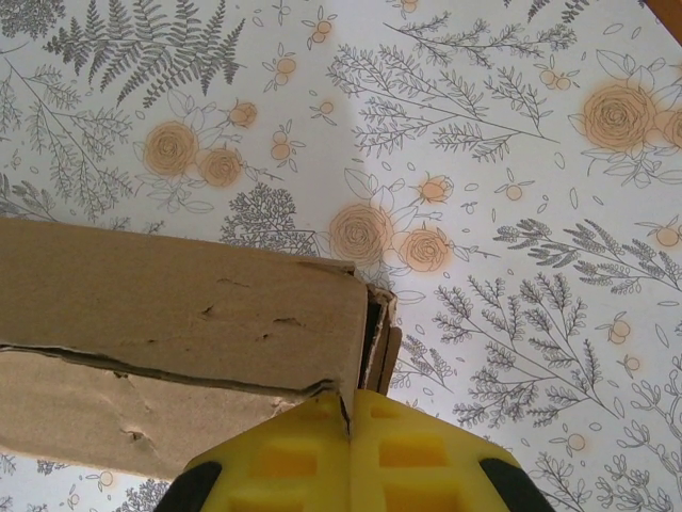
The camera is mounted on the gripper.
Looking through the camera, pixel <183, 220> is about 28 cm away.
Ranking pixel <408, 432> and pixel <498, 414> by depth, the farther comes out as pixel <498, 414>.
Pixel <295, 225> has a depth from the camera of 27 cm.
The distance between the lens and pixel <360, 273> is 26 cm.
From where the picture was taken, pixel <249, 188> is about 28 cm away.
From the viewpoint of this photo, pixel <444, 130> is 26 cm away.
